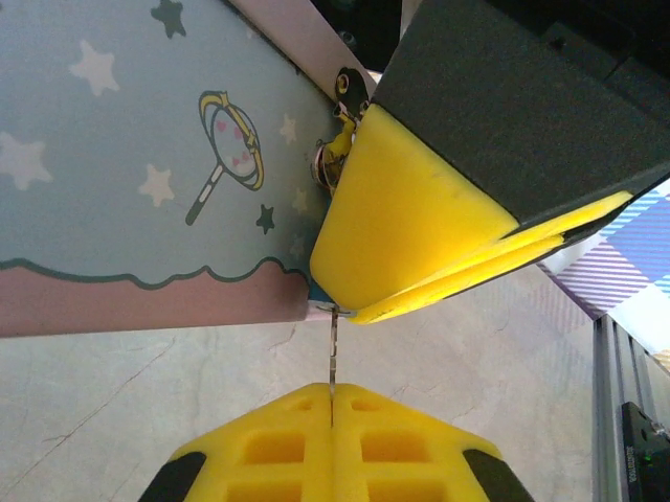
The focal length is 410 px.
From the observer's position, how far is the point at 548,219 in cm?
7.0

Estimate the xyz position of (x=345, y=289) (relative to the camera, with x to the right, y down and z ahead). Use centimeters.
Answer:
(0.4, 0.8, 8.6)

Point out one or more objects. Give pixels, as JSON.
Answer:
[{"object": "key", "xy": [332, 350]}]

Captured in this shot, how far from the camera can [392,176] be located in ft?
0.250

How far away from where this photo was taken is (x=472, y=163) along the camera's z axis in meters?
0.072

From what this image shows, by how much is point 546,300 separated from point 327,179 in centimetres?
50.6

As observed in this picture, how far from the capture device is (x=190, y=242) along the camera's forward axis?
0.235ft

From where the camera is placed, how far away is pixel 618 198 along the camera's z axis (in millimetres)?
75

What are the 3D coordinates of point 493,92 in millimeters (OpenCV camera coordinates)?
(30, -29, 75)

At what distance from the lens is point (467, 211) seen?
71 mm

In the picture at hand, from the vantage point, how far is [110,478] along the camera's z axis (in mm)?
154

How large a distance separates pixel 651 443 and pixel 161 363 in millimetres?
461

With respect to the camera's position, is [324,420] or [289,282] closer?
[324,420]

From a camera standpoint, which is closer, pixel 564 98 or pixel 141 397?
pixel 564 98

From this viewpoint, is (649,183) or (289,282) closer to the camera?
(649,183)

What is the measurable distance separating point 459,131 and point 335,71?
0.047 m

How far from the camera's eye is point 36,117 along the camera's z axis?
0.052 meters

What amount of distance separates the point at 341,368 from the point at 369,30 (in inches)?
7.35
